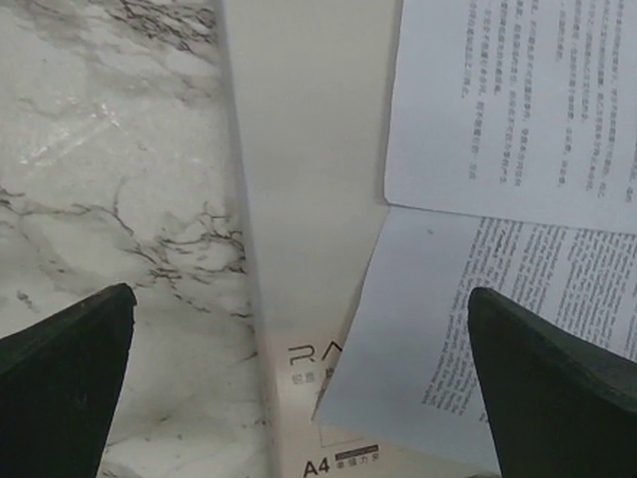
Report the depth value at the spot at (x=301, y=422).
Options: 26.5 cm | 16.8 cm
26.5 cm
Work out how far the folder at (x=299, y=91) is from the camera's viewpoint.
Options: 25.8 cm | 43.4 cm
25.8 cm
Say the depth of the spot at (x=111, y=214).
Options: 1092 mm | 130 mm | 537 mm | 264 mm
264 mm
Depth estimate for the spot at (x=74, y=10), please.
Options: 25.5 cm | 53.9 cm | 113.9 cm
25.5 cm
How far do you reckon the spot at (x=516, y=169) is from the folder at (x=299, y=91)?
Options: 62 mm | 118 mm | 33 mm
118 mm
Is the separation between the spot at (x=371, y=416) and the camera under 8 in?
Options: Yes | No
No
